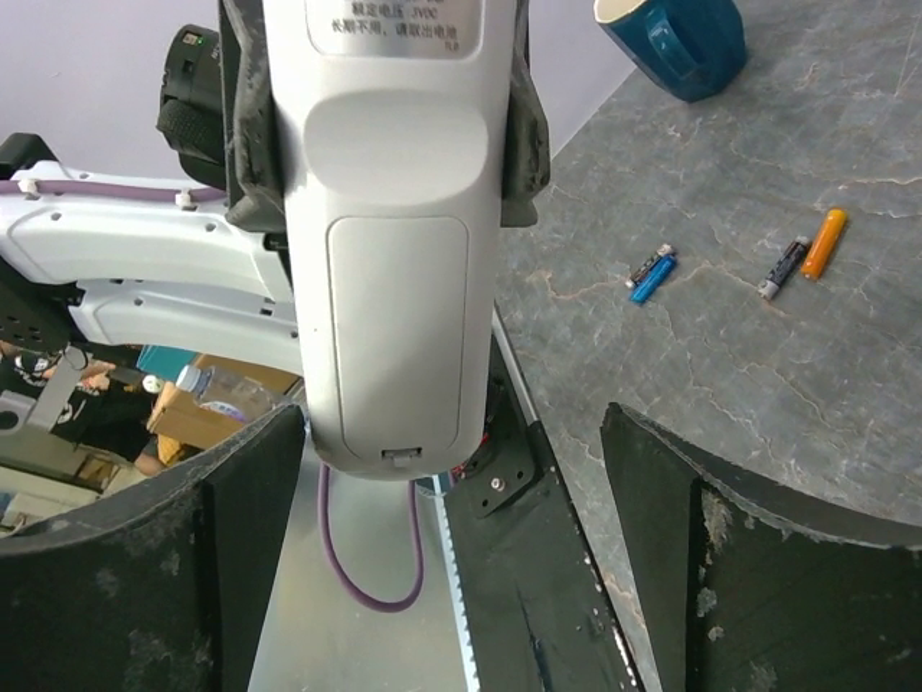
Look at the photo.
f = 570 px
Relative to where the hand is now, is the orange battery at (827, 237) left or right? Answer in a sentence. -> Aligning the TCP with the orange battery at (827, 237) requires a shift to the right.
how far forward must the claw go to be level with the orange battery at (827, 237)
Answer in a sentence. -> The remaining forward travel before the fingers are even with the orange battery at (827, 237) is 17.4 centimeters.
